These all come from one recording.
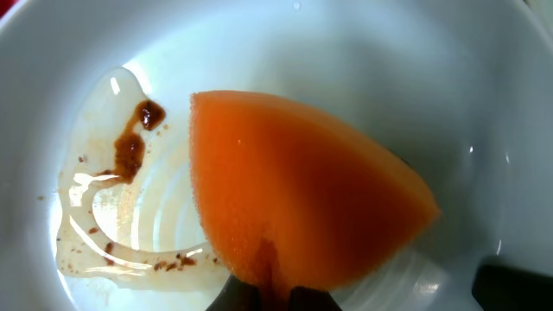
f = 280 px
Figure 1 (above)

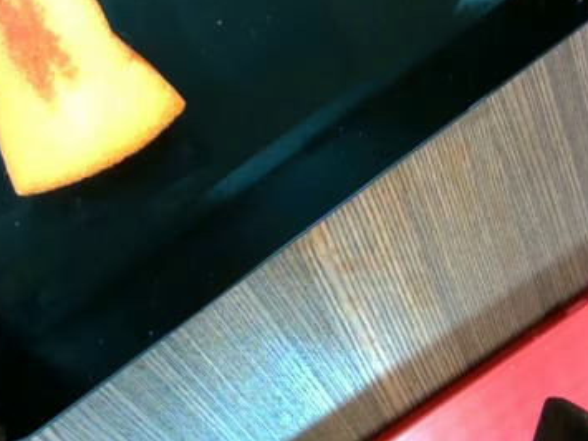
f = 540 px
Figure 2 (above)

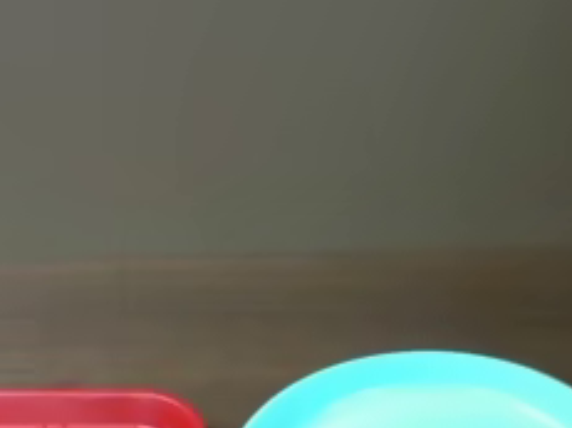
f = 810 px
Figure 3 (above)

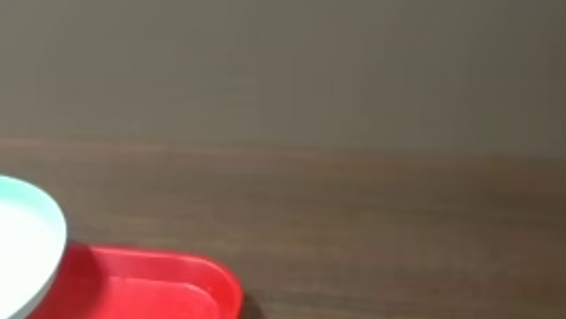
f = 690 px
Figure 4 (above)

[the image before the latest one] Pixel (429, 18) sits 569 millimetres from the camera.
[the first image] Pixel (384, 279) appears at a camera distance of 110 millimetres.
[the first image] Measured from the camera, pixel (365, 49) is 91 millimetres away.
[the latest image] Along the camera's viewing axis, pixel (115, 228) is 499 millimetres out.
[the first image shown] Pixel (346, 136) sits 95 millimetres from the camera.
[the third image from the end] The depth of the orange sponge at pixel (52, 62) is 139 millimetres.
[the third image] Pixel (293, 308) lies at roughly 549 millimetres from the camera.
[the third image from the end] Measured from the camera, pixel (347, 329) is 243 millimetres away.
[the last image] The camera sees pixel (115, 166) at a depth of 596 millimetres.
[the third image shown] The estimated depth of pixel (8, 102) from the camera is 608 millimetres.
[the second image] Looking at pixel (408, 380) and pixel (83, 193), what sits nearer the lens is pixel (83, 193).
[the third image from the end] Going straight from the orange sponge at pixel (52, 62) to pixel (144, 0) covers 45 millimetres.
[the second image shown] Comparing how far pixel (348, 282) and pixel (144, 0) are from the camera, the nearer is pixel (144, 0).
